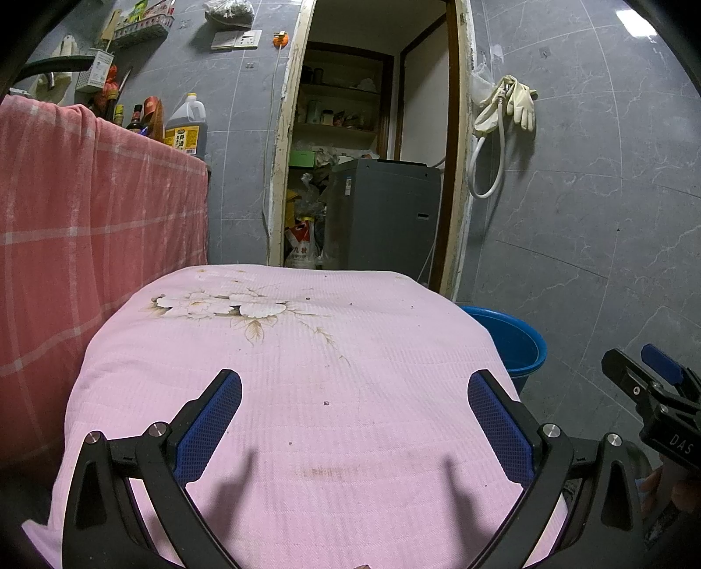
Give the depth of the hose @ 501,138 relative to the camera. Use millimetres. 762
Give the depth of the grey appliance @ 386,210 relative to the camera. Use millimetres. 1286
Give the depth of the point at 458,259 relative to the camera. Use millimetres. 1056
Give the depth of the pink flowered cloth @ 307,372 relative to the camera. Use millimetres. 186
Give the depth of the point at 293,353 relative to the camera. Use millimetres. 206
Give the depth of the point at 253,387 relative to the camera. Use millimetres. 167
